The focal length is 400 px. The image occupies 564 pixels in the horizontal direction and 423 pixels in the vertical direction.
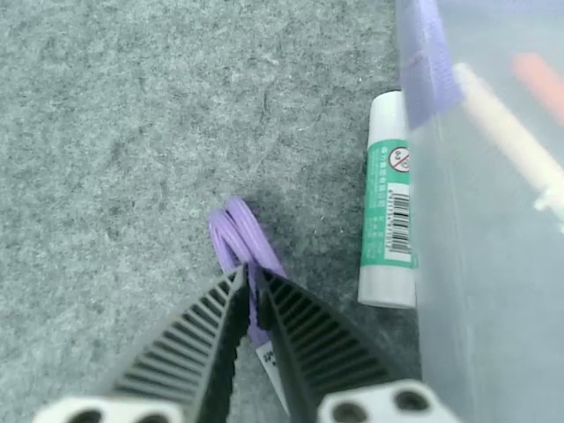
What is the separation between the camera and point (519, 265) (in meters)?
0.146

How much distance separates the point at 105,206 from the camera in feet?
0.539

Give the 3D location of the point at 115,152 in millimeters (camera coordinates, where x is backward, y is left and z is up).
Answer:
(-171, 71, 26)

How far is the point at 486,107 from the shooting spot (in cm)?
16.1

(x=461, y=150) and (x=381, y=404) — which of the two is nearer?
(x=381, y=404)

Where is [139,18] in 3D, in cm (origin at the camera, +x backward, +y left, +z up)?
(-18.9, 6.7, 9.2)

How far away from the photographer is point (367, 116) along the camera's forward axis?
17.2cm

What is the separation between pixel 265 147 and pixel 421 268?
0.260 ft

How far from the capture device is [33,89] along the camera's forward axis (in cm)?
18.0

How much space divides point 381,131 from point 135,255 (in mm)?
109

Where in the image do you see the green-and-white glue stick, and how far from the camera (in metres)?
(388, 211), 0.147 metres

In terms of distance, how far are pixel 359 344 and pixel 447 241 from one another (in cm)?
7.4

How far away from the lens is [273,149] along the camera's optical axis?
16.9 cm

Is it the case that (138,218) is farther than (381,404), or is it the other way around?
(138,218)

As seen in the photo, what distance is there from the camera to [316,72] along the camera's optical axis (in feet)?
0.586

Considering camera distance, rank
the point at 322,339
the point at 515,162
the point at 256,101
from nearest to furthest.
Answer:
the point at 322,339 → the point at 515,162 → the point at 256,101

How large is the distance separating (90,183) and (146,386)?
111mm

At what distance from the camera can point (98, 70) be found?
182mm
